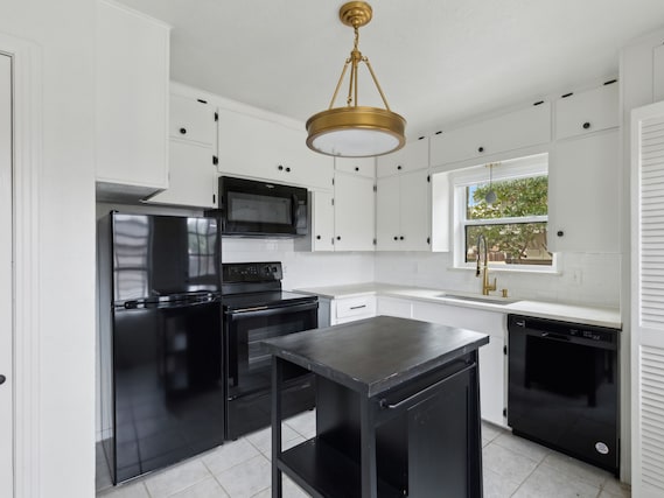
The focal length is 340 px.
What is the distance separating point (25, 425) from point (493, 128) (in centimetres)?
346

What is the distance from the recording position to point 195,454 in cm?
224

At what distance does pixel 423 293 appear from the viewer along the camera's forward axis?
327cm

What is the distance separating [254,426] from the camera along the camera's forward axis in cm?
252

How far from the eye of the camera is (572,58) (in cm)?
207

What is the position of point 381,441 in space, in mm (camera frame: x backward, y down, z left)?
(-1397, 801, -206)

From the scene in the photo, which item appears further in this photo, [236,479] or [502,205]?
[502,205]

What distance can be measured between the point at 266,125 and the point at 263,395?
2.21 meters

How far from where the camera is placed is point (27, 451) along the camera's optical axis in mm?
1449

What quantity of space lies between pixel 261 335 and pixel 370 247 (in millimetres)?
1711

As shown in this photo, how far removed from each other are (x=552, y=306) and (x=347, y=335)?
5.95ft

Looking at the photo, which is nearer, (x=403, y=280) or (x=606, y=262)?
(x=606, y=262)

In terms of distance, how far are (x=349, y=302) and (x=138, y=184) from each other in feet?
6.46

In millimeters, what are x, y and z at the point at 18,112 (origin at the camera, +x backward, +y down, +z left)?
(-1409, -552, 1267)

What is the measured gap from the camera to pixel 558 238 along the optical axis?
96.2 inches

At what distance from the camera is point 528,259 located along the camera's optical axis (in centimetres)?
298

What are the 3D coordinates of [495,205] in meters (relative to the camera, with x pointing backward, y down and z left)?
(-3.20, -0.42, -1.58)

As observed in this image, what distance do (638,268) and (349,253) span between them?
2.66 meters

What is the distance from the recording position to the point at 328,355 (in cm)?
134

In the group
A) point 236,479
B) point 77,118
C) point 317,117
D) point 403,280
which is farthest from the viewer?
point 403,280

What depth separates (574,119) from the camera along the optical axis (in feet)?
7.78

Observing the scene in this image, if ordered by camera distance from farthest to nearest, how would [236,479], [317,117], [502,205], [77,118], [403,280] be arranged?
[403,280] > [502,205] > [236,479] > [77,118] > [317,117]
